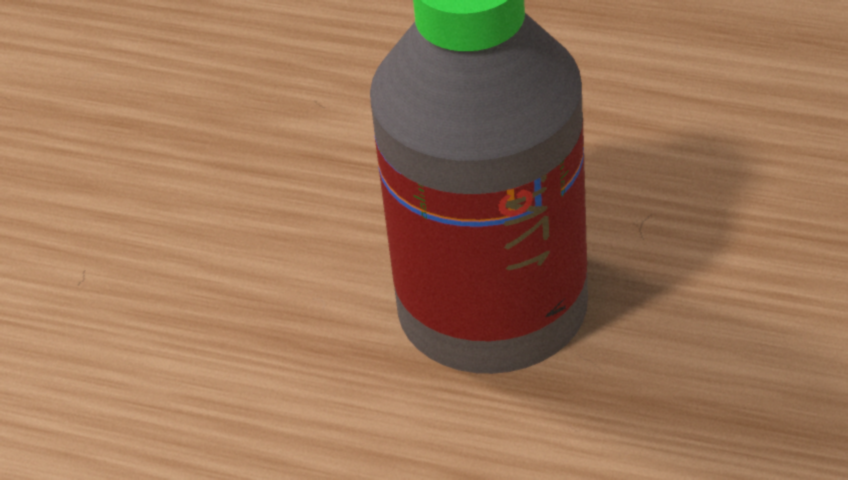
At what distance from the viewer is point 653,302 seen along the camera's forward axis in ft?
2.066

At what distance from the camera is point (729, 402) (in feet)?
1.969

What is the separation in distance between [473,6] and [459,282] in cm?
9.0

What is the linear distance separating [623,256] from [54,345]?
0.594ft

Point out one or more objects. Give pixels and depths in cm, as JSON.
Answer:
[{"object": "bottle", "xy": [483, 185], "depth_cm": 55.8}]

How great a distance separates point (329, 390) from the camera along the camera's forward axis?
0.615 m

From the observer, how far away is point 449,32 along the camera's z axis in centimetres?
53.9

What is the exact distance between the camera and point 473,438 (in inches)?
23.55

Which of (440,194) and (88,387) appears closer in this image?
(440,194)

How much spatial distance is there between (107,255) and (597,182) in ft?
0.531

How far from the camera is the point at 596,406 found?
0.603 meters

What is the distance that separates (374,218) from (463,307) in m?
0.080

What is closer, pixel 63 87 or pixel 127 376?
pixel 127 376

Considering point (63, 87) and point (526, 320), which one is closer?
point (526, 320)

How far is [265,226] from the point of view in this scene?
66.6cm

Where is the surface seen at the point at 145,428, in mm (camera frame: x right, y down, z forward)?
(-84, 57, 610)

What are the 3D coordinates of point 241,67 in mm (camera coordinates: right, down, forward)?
(-65, -61, 723)

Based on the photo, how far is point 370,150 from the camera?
2.255ft
